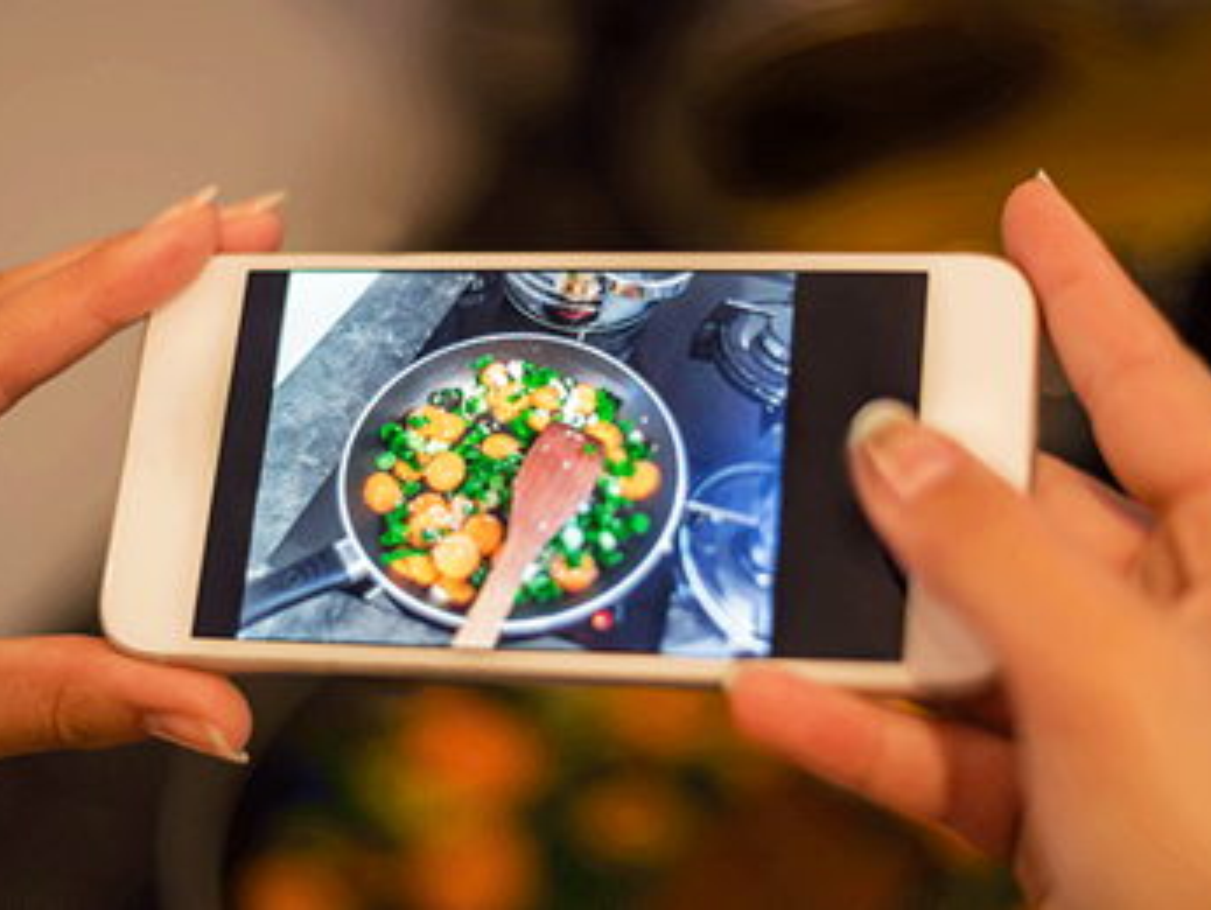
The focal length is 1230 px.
**Question:** What gripper opening do I need for the smartphone at (439,428)?
**Answer:** Something like 6.2 cm.

**Question:** How long is the smartphone at (439,428) from one end to the other?
**Answer:** Estimated 13.4 cm.

**Question:** Camera distance of the smartphone at (439,428)?
**Answer:** It's about 18.8 cm away.

